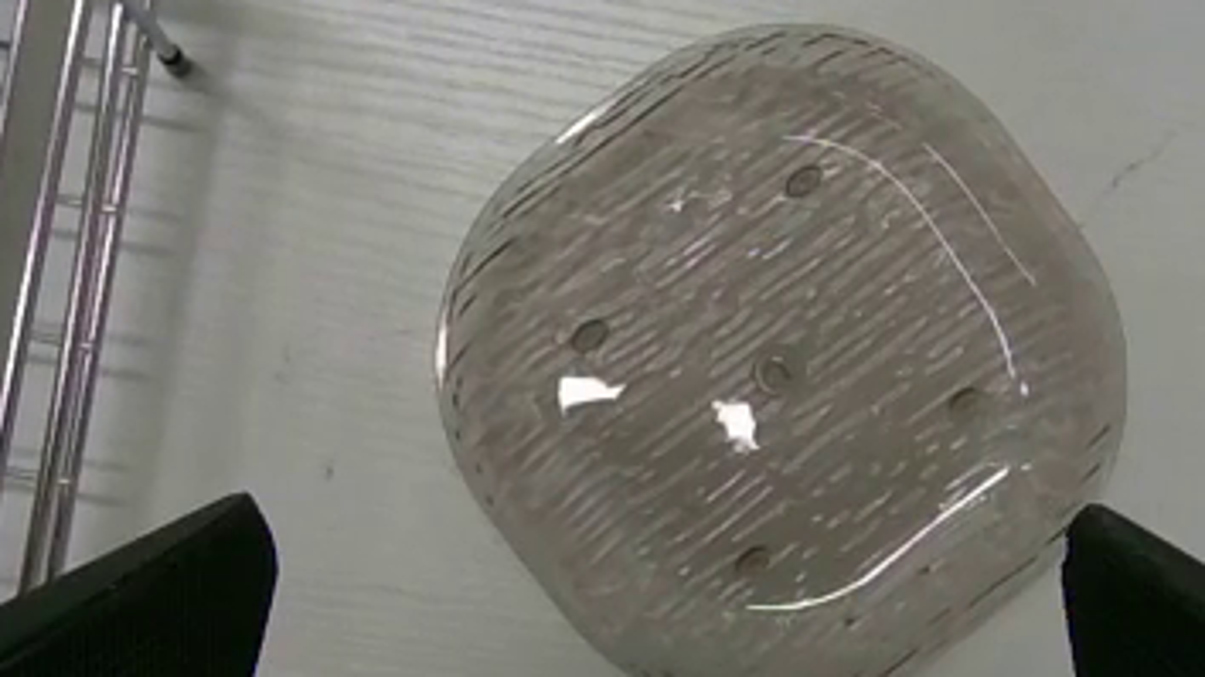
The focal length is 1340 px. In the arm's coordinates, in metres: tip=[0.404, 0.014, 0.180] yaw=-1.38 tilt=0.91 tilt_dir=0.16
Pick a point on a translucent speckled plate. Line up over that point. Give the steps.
Translucent speckled plate: pixel (777, 362)
Going straight down, the gripper lands at: (663, 471)
Error right in the image: about 0.026 m
Error up in the image: about 0.026 m
Image right, in the arm's axes = (cos(yaw), sin(yaw)) = (cos(-1.38), sin(-1.38)) = (0.190, -0.982)
Image up, in the arm's axes = (-sin(yaw), cos(yaw)) = (0.982, 0.190)
Move = error right * image right + error up * image up = 0.026 * (0.190, -0.982) + 0.026 * (0.982, 0.190) = (0.030, -0.021) m
Goal = tip + move = (0.404, 0.014) + (0.030, -0.021) = (0.434, -0.007) m
Length of the move = sqrt(0.030^2 + (-0.021)^2) = 0.037 m
Already lined up (within 0.02 m)? 0.037 >= 0.02, so no
